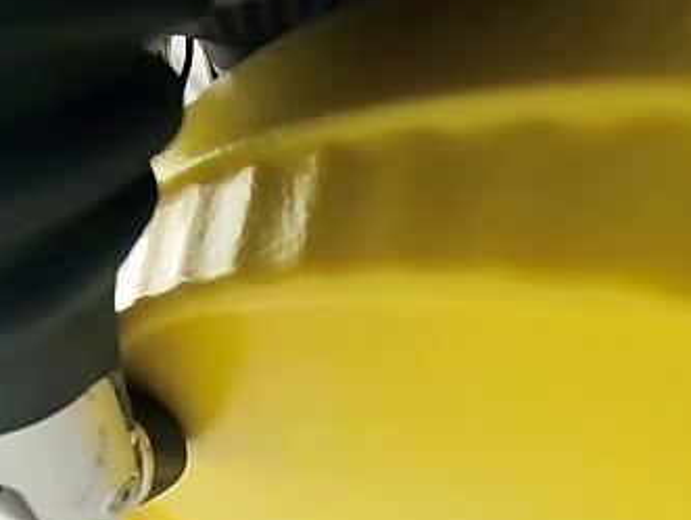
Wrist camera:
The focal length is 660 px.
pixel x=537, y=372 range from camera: 8.3 cm.
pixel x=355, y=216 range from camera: 6.6 cm.
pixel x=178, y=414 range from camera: 12.0 cm.
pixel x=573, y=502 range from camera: 10.1 cm.
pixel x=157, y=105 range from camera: 6.4 cm.
